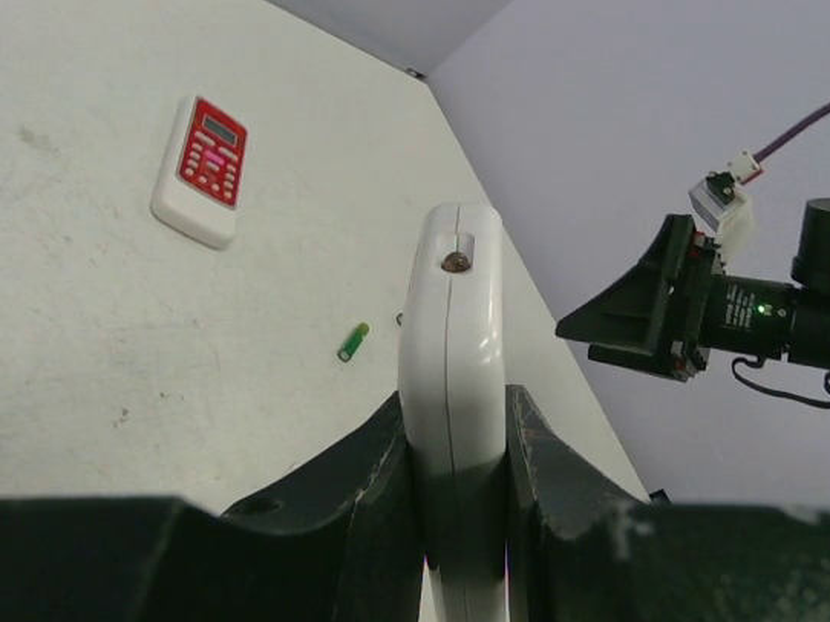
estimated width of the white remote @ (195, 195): 5.1 cm
